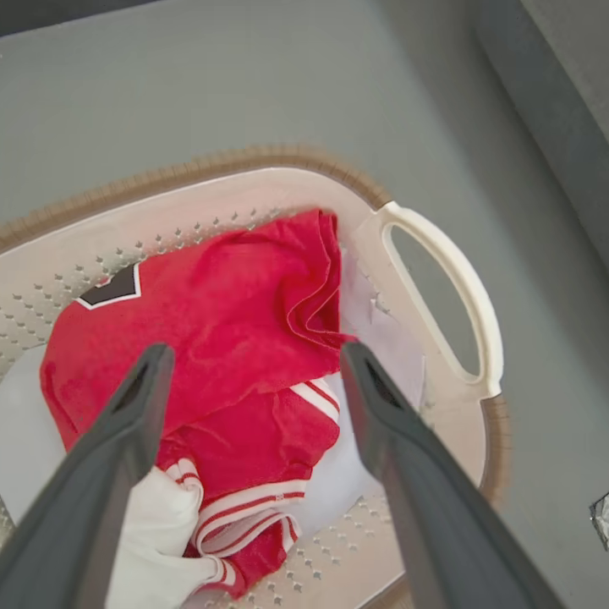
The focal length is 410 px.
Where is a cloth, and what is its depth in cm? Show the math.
Pixel: (232, 299)
Edge pixels: (172, 253), (276, 569)
Apparent size = √((276 - 172)² + (569 - 253)²) = 333 px
Actual size ≈ 20.1 cm
Distance from the camera = focal length · actual size / apparent size = 410 · 20.1 / 333 = 24.7 cm
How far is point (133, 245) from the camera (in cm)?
24.0
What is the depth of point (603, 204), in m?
0.343
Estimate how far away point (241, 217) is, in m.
0.255
